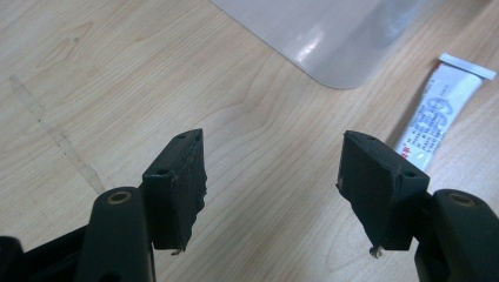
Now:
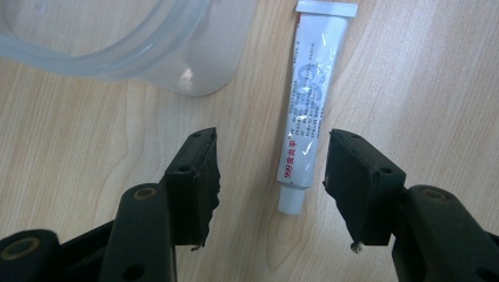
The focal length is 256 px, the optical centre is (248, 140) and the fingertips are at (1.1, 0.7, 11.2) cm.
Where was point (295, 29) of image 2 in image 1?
[432, 72]
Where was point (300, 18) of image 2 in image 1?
[439, 66]
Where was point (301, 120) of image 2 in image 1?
[421, 135]
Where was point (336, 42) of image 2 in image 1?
[469, 91]
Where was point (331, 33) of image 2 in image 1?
[466, 84]
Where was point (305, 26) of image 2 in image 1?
[442, 72]
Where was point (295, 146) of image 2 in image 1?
[409, 153]
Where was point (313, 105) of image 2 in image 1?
[436, 127]
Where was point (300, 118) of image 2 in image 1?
[420, 133]
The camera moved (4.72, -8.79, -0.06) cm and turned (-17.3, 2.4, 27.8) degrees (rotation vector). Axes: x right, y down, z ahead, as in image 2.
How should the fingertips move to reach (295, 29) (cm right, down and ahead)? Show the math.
Match in image 1: (432, 72)
Lens distortion: small
With the camera's turn undone = (432, 72) rotated by (17.3, -2.4, -27.8) degrees = (369, -110)
Shift in y = -110 - 29 = -139 px
Pixels from centre = -110 - 140 = -250 px
Depth = (focal length * move down - pixels from centre * move ahead) / shift = (256 * (-8.79) - (-250) * (-0.06)) / (-139) = (-2250.24 - 15) / (-139) = -2265.24 / (-139) = 16.3 cm
Right of the camera = (x - centre x) * depth / focal length = (295 - 248) * 16.3 / 256 = 3.0 cm
Down from the camera = (y - centre y) * depth / focal length = (29 - 140) * 16.3 / 256 = -7.1 cm
From the fingertips = (right, down, depth) - fingertips = (3.0, -7.1, 16.3) - (1.1, 0.7, 11.2) = (1.9, -7.8, 5.1) cm
Between the fingers? no
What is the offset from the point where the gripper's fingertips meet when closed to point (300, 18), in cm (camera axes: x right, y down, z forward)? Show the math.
Match in image 1: (439, 66)
Lens distortion: small
With the camera's turn undone = (439, 66) rotated by (17.3, -2.4, -27.8) degrees = (375, -122)
Shift in y = -122 - 18 = -140 px
Pixels from centre = -122 - 140 = -262 px
Depth = (focal length * move down - pixels from centre * move ahead) / shift = (256 * (-8.79) - (-262) * (-0.06)) / (-140) = (-2250.24 - 15.72) / (-140) = -2265.96 / (-140) = 16.2 cm
Right of the camera = (x - centre x) * depth / focal length = (300 - 248) * 16.2 / 256 = 3.3 cm
Down from the camera = (y - centre y) * depth / focal length = (18 - 140) * 16.2 / 256 = -7.7 cm
From the fingertips = (right, down, depth) - fingertips = (3.3, -7.7, 16.2) - (1.1, 0.7, 11.2) = (2.2, -8.4, 5.0) cm
Between the fingers? no
